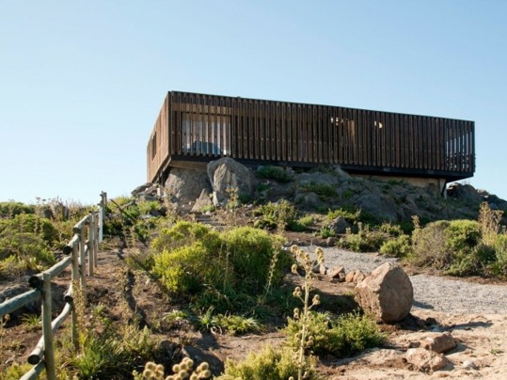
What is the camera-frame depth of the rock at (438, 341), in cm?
616.0
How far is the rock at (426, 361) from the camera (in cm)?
564.8
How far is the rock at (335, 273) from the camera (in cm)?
1003.9
